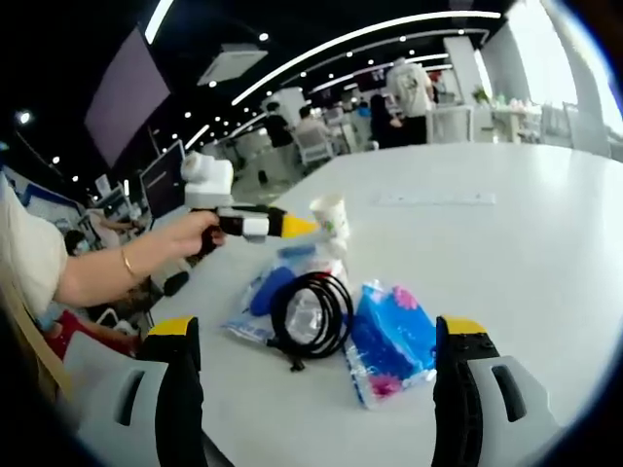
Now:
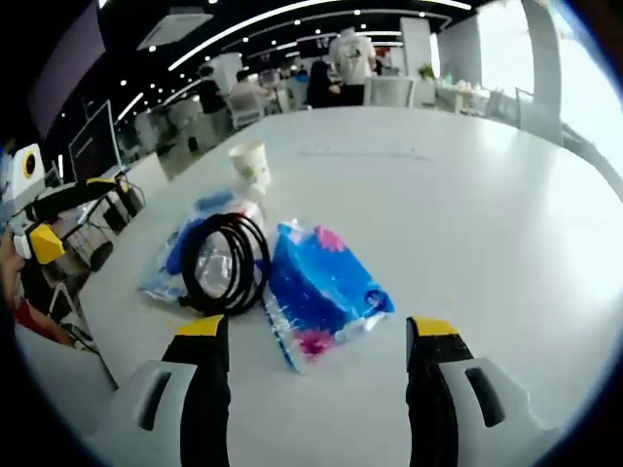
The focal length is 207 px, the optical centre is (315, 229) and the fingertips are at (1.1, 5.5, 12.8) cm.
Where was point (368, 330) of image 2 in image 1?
[428, 380]
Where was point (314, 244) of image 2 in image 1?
[392, 303]
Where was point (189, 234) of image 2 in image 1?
[280, 288]
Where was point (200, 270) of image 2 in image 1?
[288, 319]
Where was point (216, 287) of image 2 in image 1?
[304, 335]
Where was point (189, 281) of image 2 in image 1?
[278, 327]
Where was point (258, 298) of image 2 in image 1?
[340, 346]
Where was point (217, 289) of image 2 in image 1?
[305, 336]
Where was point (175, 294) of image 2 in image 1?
[261, 335]
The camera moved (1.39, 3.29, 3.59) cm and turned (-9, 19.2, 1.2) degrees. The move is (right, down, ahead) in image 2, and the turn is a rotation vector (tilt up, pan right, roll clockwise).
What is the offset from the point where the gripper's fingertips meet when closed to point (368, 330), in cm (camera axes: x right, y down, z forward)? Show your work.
Match in image 1: (428, 380)
Lens distortion: too large to triangulate
Depth ≈ 14.7 cm
Right of the camera ≈ 4.2 cm
Down from the camera ≈ 8.0 cm
From the fingertips = (right, down, depth) - fingertips = (4.2, 8.0, 14.7) - (1.1, 5.5, 12.8) = (3.1, 2.5, 1.9) cm
Between the fingers? no
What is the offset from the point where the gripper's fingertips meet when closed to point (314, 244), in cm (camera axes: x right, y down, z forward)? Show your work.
Match in image 1: (392, 303)
Lens distortion: too large to triangulate
Depth ≈ 20.7 cm
Right of the camera = (x - centre x) · depth / focal length = (314 - 315) · 20.7 / 207 = -0.1 cm
Down from the camera = (y - centre y) · depth / focal length = (244 - 229) · 20.7 / 207 = 1.5 cm
From the fingertips = (right, down, depth) - fingertips = (-0.1, 1.5, 20.7) - (1.1, 5.5, 12.8) = (-1.2, -4.0, 7.9) cm
Between the fingers? no
